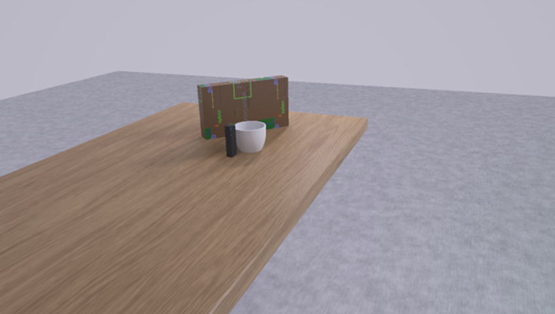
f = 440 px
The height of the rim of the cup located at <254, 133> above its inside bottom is 46 mm.
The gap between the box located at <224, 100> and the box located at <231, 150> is 108 mm.
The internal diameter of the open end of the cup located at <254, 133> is 61 mm.
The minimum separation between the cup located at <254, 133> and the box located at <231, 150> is 8 mm.
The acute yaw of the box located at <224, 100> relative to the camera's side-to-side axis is 26 degrees.
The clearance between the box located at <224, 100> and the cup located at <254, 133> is 68 mm.
